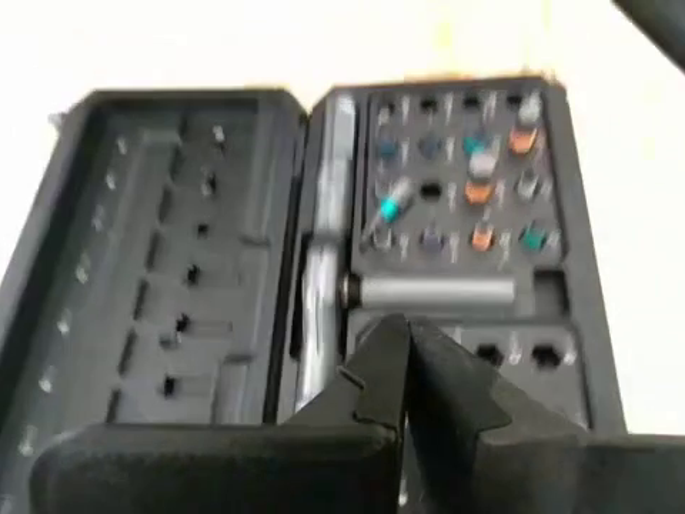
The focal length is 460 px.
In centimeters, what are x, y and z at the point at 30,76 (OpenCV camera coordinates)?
(-15.1, -8.8, 23.0)

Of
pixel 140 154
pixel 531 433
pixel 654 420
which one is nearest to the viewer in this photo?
pixel 531 433

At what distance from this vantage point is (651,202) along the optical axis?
0.159 metres

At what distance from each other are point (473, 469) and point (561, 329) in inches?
3.07

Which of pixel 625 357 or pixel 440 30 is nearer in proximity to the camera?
pixel 625 357

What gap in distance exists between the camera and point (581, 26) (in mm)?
201

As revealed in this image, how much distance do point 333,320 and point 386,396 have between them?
72mm

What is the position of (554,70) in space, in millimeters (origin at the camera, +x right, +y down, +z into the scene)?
(90, -79, 192)

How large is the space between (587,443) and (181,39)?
25.0 centimetres

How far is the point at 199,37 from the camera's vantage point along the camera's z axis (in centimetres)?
22.9

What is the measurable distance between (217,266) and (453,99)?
0.106 meters

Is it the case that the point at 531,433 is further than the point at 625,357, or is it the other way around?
the point at 625,357

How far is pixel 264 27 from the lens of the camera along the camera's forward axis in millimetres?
227

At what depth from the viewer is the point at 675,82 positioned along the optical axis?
0.181 m

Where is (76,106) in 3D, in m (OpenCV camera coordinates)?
(-0.107, -0.061, 0.190)

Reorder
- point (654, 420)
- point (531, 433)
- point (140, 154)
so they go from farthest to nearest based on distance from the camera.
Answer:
point (140, 154)
point (654, 420)
point (531, 433)

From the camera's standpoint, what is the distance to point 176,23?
23.7 centimetres

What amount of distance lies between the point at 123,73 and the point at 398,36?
13.1 centimetres

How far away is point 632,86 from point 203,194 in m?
0.177

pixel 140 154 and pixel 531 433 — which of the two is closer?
pixel 531 433

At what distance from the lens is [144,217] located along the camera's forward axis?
0.175 metres

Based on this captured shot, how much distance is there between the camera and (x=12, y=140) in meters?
0.211

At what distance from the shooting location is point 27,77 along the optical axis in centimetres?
22.9
